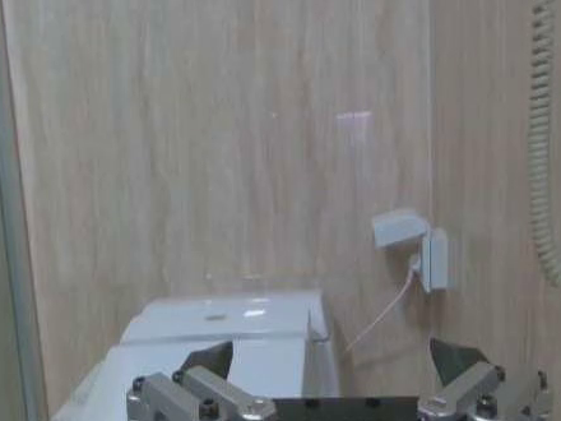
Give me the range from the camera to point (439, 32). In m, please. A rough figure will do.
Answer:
roughly 0.88 m
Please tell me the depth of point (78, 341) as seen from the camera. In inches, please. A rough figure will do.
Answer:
roughly 45 in
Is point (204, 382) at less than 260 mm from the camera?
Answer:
yep
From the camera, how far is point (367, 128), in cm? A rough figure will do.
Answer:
roughly 99 cm
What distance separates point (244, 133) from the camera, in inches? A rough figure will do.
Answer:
roughly 41 in
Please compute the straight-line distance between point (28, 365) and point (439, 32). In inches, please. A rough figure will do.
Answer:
roughly 48 in
